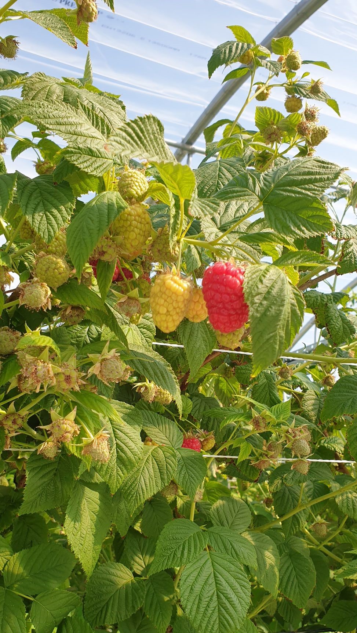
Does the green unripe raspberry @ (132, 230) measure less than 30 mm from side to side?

yes

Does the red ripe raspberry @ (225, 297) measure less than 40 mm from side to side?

yes

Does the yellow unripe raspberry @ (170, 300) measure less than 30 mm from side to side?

yes

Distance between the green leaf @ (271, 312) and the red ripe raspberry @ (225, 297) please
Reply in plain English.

The real-world distance between the green leaf @ (271, 312) and the red ripe raspberry @ (225, 297) is approximately 2.5 cm.

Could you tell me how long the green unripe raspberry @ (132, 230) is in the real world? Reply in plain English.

Lengthwise, the green unripe raspberry @ (132, 230) comes in at around 2.6 cm.

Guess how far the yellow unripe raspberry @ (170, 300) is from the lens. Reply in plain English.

The range from the camera to the yellow unripe raspberry @ (170, 300) is 30.6 cm.

